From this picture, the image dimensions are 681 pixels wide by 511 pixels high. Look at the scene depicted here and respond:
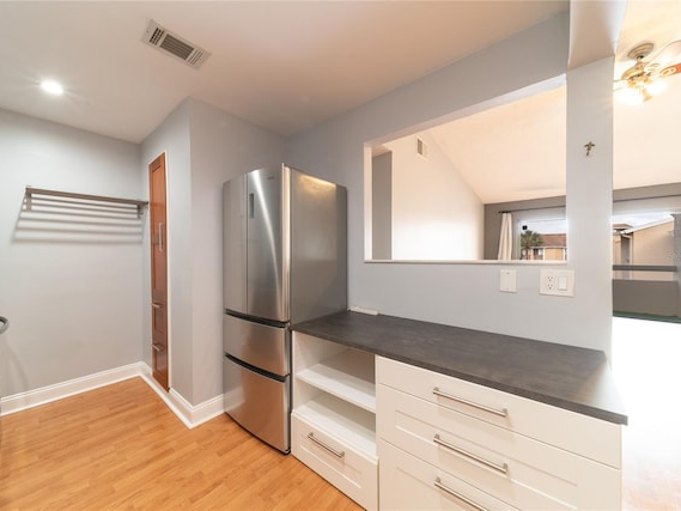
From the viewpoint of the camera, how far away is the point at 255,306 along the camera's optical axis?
1708mm

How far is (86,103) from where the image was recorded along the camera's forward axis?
1875 millimetres

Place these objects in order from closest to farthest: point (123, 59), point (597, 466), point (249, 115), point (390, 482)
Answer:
point (597, 466)
point (390, 482)
point (123, 59)
point (249, 115)

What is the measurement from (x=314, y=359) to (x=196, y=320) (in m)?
0.93

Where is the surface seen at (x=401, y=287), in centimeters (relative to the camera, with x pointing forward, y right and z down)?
(181, 41, 22)

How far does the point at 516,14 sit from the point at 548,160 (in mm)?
3096

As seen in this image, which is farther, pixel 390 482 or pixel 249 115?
pixel 249 115

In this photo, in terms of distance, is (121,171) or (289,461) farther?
(121,171)

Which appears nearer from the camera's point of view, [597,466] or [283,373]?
[597,466]

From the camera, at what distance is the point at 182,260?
1952 millimetres

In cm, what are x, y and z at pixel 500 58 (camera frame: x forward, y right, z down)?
(147, 86, -108)

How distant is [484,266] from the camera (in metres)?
1.50

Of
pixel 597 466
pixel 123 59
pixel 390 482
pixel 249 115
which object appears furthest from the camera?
pixel 249 115

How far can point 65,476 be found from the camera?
4.50 ft

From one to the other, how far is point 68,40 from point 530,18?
2392 mm

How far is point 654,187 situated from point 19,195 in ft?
24.9

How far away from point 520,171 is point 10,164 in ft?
19.1

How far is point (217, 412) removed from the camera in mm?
1967

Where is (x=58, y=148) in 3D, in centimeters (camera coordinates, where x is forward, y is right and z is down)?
(213, -248, -93)

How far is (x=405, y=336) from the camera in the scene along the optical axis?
4.59ft

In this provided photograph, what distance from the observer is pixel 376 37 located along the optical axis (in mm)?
1420

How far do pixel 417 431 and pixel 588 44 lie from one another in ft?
5.69

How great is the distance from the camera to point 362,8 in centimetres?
125
